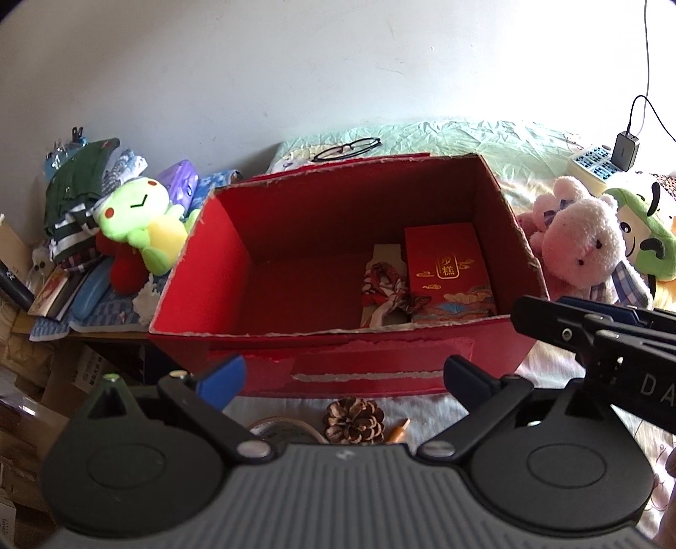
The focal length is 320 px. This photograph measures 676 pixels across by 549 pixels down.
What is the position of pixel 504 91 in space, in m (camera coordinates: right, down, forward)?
(0.340, -0.411, 0.534)

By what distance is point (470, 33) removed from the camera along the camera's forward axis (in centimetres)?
44.6

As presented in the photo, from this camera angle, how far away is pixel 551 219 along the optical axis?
0.250 metres

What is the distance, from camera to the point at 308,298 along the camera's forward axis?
0.364 metres

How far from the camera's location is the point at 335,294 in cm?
35.9

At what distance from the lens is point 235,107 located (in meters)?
0.599

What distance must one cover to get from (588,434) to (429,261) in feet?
0.879

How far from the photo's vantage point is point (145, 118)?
1.941 ft

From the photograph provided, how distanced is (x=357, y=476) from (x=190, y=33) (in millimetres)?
759

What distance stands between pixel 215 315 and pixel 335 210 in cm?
17.2

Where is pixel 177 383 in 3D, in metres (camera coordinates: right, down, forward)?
(-0.057, 0.034, 0.090)

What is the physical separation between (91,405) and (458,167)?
0.331m

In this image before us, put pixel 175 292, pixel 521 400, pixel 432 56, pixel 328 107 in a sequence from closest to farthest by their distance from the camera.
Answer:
1. pixel 521 400
2. pixel 175 292
3. pixel 432 56
4. pixel 328 107

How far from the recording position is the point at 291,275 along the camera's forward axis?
1.281ft

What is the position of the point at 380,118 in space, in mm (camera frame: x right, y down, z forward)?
(71, -353, 622)

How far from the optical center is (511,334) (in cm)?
18.3

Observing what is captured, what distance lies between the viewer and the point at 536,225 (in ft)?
0.929

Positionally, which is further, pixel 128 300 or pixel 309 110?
pixel 309 110

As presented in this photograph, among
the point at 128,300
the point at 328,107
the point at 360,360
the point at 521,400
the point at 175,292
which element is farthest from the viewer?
the point at 328,107

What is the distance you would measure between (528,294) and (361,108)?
1.858 ft

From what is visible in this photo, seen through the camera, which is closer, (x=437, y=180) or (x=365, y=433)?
(x=365, y=433)

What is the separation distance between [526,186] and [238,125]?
2.018 feet

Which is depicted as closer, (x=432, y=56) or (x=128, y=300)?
(x=128, y=300)
